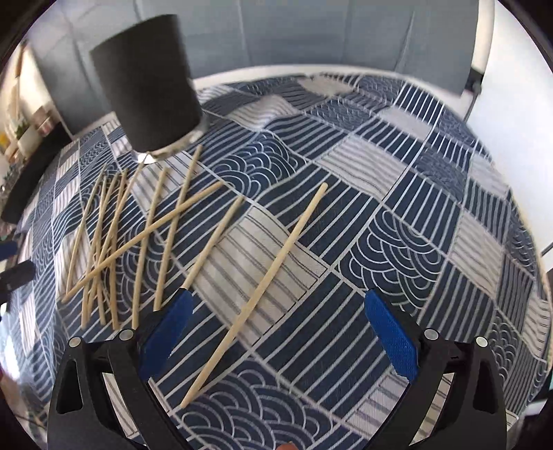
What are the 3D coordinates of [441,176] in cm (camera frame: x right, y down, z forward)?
(18.8, -6.1, 18.1)

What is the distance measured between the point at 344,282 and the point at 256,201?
9.2 centimetres

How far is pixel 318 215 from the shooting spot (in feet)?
0.53

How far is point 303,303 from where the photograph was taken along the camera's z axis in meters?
0.13

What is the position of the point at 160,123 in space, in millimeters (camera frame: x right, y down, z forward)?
(-127, -118, 187)

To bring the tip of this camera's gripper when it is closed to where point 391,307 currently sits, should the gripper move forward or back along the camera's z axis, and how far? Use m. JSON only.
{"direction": "back", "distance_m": 0.044}

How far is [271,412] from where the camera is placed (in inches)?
3.60

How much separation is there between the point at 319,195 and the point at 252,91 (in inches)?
9.78

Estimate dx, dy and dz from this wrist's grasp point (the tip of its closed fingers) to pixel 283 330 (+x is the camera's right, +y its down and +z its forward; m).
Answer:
(0.003, 0.024, -0.010)

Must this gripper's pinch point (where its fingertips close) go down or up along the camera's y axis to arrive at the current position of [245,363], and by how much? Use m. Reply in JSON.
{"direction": "down", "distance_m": 0.044}

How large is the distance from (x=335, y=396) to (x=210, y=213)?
0.16 meters

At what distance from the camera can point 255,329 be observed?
120 mm

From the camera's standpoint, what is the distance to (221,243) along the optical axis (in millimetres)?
154

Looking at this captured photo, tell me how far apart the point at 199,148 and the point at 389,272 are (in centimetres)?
22.0

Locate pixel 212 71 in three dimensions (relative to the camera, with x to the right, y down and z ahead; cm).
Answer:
(-13.9, -34.5, 35.2)

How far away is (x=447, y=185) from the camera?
0.571 ft

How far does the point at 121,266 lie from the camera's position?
147 mm

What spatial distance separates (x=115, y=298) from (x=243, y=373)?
11.9 centimetres

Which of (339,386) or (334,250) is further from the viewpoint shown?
(334,250)

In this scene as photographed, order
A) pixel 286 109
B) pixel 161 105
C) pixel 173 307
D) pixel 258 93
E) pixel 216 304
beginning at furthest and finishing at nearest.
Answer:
pixel 258 93 > pixel 286 109 > pixel 161 105 > pixel 216 304 > pixel 173 307

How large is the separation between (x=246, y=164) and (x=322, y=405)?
0.670ft

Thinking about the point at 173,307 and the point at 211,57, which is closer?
the point at 173,307

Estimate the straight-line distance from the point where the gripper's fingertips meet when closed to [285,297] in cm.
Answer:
0.8

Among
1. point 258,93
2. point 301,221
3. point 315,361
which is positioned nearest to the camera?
point 315,361

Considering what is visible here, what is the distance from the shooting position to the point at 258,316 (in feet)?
0.41

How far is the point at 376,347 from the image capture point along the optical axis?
4.25 inches
